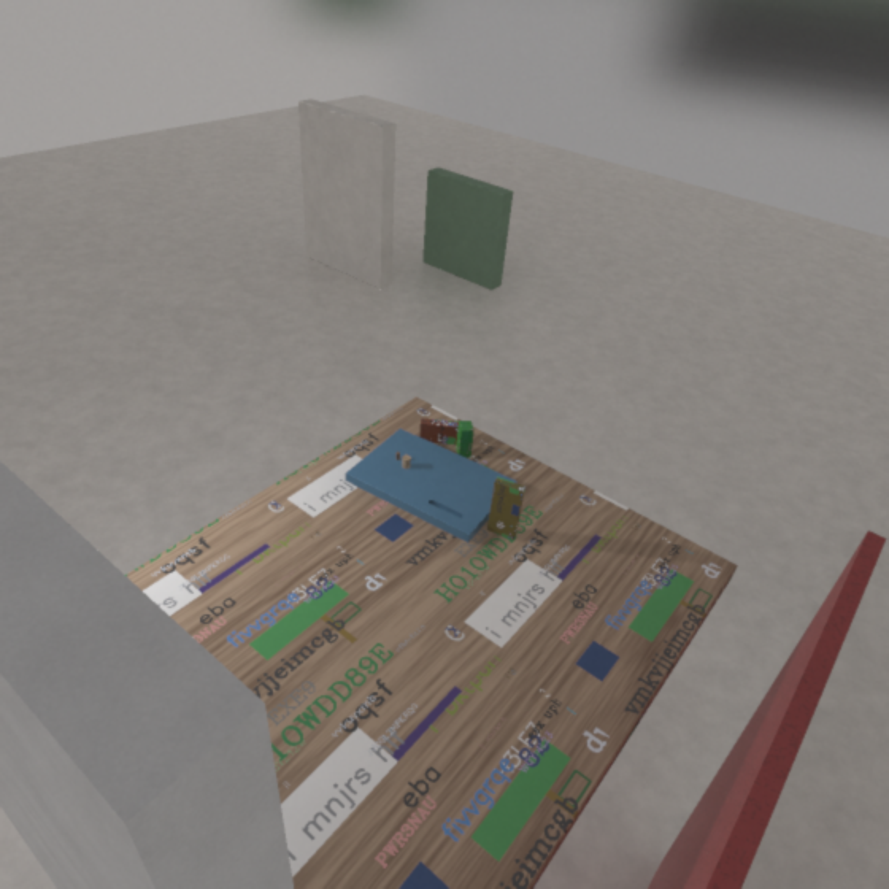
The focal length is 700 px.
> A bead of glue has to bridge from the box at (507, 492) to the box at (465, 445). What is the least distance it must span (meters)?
0.146 meters
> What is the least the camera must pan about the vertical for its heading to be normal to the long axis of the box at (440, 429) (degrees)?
4 deg
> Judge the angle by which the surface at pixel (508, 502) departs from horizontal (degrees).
90 deg
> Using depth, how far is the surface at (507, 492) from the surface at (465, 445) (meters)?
0.175 meters
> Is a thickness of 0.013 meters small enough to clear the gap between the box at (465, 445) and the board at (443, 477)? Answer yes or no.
no
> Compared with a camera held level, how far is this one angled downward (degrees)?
38 deg
